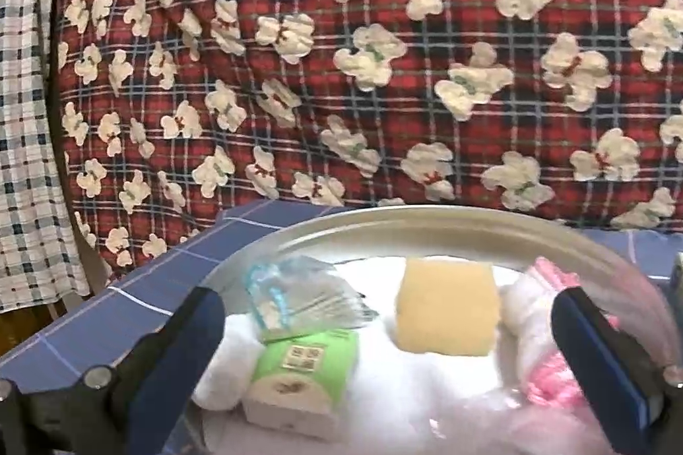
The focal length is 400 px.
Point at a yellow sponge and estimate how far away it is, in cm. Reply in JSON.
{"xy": [447, 310], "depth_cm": 23.7}
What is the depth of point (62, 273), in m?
0.621
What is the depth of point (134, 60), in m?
0.552
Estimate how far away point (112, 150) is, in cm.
60.6
